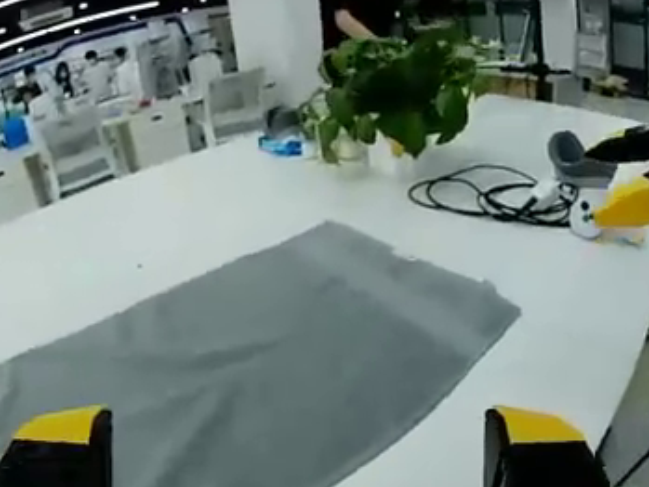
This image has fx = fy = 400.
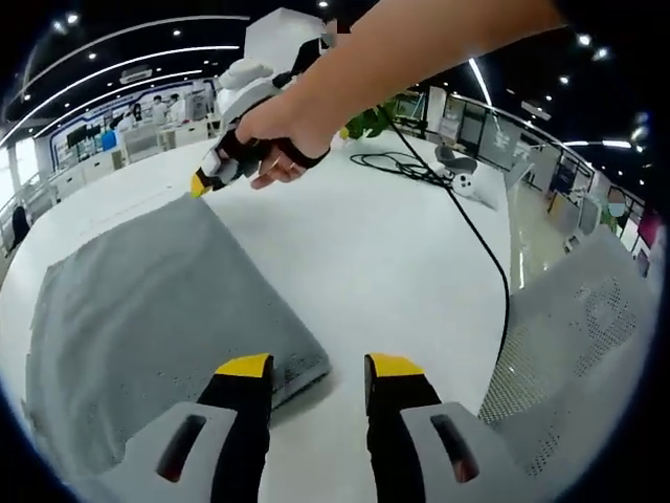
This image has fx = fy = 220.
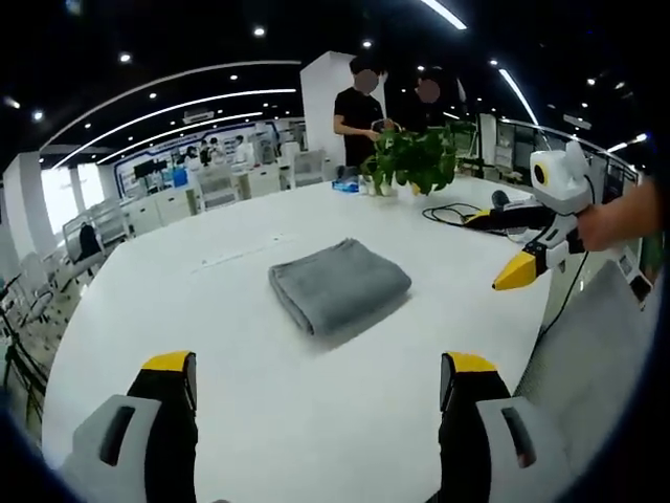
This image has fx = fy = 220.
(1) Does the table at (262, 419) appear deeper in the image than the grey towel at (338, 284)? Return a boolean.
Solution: false
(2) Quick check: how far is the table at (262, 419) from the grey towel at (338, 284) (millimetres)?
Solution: around 217 millimeters
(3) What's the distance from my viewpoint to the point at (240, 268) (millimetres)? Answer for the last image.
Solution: around 461 millimeters
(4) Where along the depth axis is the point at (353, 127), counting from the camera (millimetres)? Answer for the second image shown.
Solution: around 559 millimeters
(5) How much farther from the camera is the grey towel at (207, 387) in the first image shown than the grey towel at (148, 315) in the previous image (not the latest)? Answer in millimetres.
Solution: 200 millimeters
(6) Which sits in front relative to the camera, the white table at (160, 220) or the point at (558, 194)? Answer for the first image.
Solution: the point at (558, 194)
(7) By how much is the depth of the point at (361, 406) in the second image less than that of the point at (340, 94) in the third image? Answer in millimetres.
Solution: 1232 millimeters
